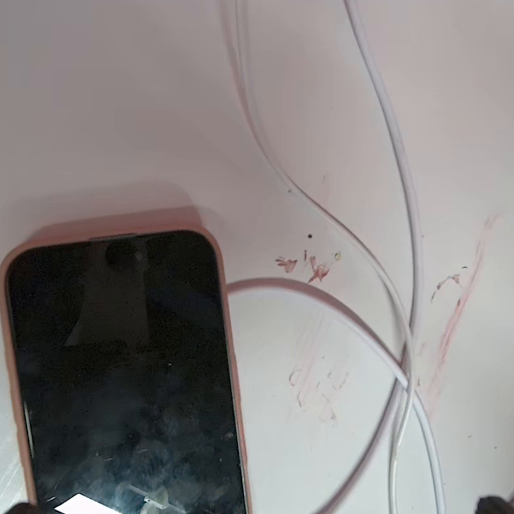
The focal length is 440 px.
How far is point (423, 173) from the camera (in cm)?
21.4
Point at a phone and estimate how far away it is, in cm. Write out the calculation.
Pixel: (114, 306)
Opposite edges: (25, 465), (241, 437)
Span in the image = √((241 - 25)² + (465 - 437)²) = 218 px
Real span ≈ 7.3 cm
Depth = focal length · real span / span in the image = 440 · 7.3 / 218 = 14.7 cm
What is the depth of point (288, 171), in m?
0.19
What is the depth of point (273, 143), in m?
0.19
